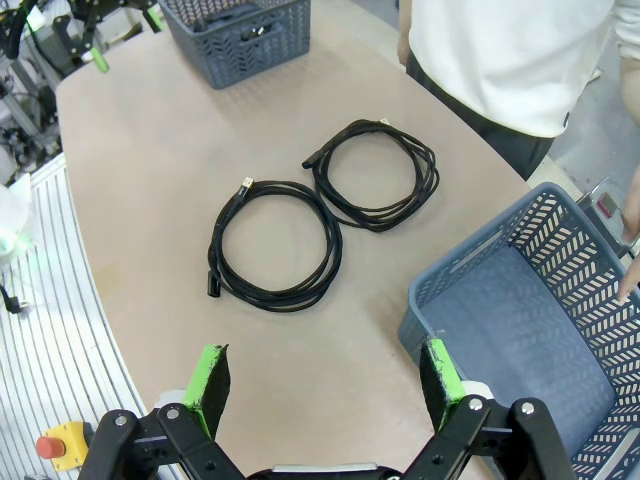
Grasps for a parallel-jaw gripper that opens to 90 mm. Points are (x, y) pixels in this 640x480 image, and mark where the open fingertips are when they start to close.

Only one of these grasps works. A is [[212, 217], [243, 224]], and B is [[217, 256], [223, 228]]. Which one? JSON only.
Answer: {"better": "A", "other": "too_narrow"}

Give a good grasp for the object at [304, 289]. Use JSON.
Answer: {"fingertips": [[315, 231], [346, 221]]}

